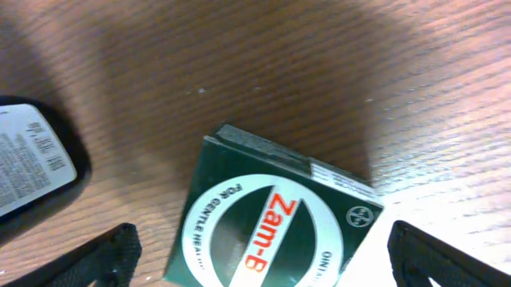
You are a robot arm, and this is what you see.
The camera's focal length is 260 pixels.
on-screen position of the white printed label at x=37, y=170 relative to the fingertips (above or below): above
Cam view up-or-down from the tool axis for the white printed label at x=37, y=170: up
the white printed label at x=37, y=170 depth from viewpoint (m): 0.09
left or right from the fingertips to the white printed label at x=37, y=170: left
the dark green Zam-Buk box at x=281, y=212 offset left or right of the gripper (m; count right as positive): 0.01
